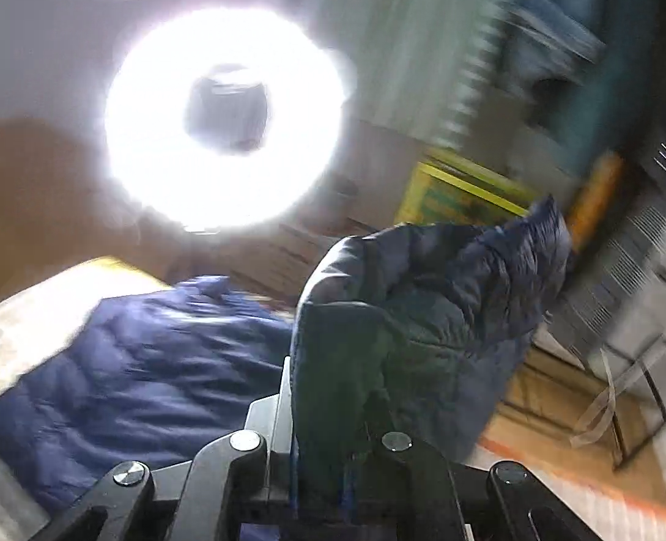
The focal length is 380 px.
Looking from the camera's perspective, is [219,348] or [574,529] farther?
[219,348]

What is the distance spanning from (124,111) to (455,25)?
63.9 cm

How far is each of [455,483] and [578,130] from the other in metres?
0.613

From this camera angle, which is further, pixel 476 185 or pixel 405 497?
pixel 476 185

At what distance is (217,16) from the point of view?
1.041 ft

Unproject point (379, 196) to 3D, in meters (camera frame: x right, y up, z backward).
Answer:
(0.115, 0.181, -0.909)

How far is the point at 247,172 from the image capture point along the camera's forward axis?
0.440m

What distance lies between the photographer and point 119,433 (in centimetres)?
24.0

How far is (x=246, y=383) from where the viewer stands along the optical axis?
1.031ft

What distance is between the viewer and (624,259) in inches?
21.61

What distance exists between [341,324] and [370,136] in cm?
82.7

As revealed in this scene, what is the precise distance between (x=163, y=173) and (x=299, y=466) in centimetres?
40.3

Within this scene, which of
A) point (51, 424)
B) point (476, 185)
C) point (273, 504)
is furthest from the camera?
point (476, 185)

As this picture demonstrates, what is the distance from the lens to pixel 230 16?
0.320m

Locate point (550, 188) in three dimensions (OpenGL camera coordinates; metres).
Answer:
(0.542, 0.199, -0.805)

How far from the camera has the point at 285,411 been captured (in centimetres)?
9.3

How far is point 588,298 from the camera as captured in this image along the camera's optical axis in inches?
23.97

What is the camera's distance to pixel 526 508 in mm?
54

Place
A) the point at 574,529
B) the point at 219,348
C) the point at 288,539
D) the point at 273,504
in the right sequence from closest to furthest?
the point at 574,529 < the point at 273,504 < the point at 288,539 < the point at 219,348

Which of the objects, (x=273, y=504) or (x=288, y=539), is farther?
(x=288, y=539)

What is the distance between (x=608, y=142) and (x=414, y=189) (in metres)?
0.405

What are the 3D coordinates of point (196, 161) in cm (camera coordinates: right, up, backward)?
(-16.2, 13.0, -41.3)

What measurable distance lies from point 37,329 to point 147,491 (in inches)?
13.90
